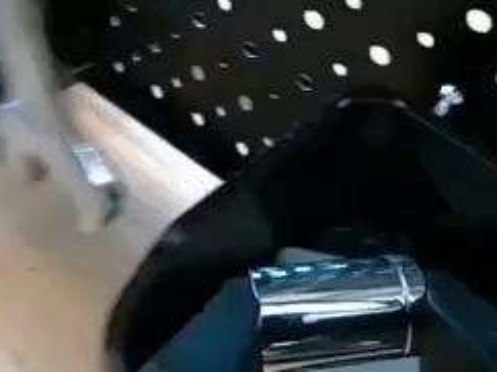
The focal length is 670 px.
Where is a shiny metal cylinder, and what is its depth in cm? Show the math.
Position in the image: (335, 303)
Endpoints: (335, 260), (348, 362)
Apparent size = sqrt((348 - 335)^2 + (362 - 260)^2) = 103 px
Real size: about 1.6 cm
Depth = focal length * real size / apparent size = 670 * 1.6 / 103 = 10.4 cm
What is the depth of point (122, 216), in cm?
28.8
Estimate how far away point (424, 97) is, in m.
0.20
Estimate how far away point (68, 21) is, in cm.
26.3
